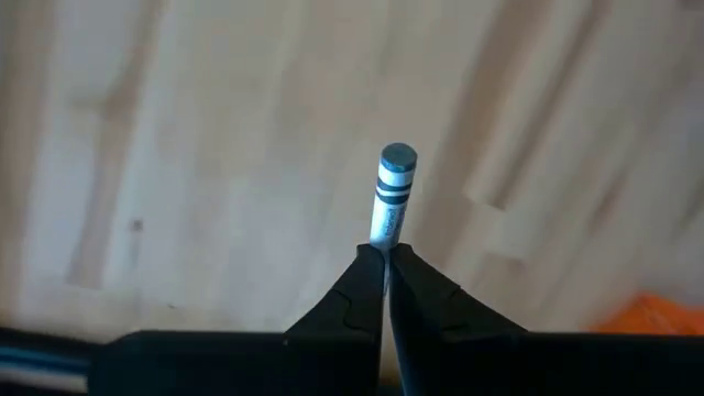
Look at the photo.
How far away from the viewer does the point at column 70, row 218 sit?
=> 26.4 centimetres
Relative to the camera, is the point at column 135, row 140 nearer than the point at column 354, row 285?
=> No
Which is the far one, the point at column 484, row 56 or the point at column 527, row 271?
=> The point at column 527, row 271
